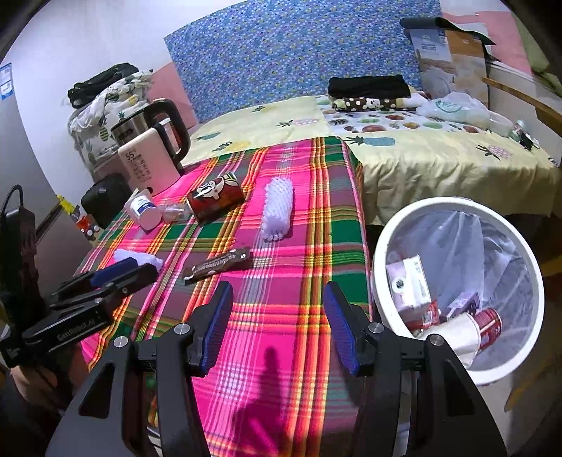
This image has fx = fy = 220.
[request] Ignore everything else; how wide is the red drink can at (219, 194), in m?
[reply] About 0.051 m
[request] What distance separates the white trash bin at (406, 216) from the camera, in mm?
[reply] About 229 mm
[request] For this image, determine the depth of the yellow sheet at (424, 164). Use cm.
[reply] About 45.1 cm
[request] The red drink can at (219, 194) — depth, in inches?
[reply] About 12.4 in
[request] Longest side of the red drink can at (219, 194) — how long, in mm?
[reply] About 81 mm
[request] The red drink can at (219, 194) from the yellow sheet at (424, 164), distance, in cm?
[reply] About 51.1 cm
